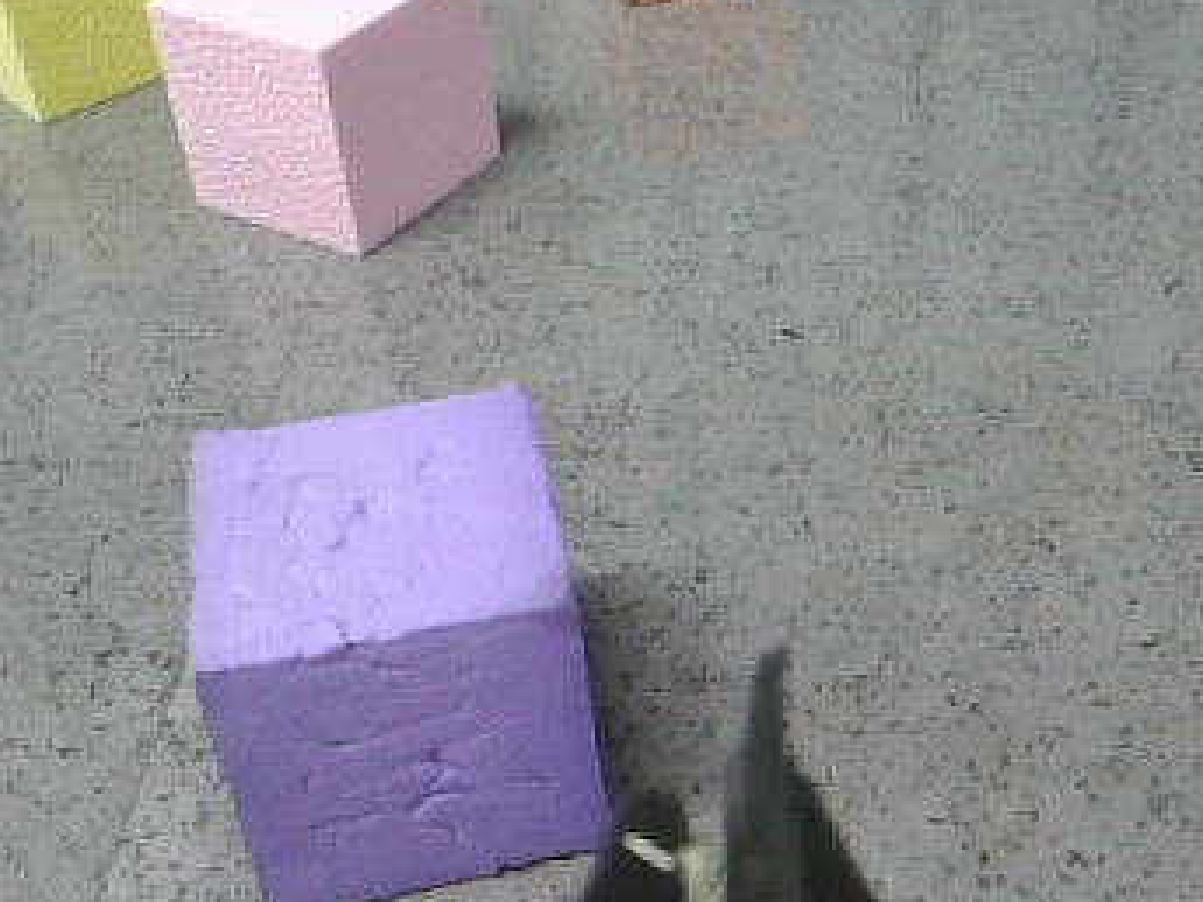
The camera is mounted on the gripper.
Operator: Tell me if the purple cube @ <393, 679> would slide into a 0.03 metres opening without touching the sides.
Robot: No.
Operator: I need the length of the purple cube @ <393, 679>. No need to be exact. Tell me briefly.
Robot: around 0.08 metres
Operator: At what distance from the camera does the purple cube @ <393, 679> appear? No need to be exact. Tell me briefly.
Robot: Approximately 0.26 metres.
